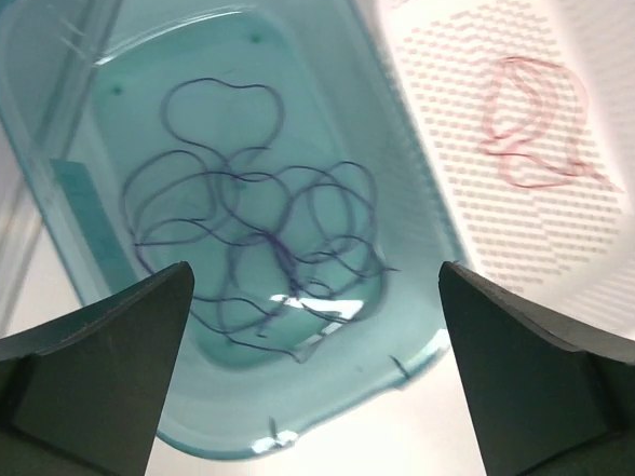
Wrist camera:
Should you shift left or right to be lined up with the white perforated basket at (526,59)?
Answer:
right
